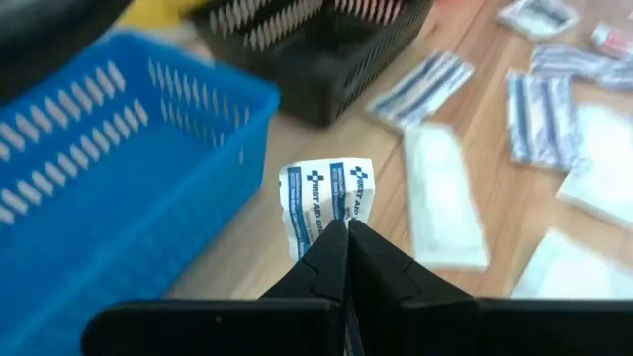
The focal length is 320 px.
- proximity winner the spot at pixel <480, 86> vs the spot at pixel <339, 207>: the spot at pixel <339, 207>
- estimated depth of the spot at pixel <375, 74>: 0.227 m
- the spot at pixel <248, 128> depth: 0.134 m
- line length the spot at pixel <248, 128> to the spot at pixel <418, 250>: 0.099 m
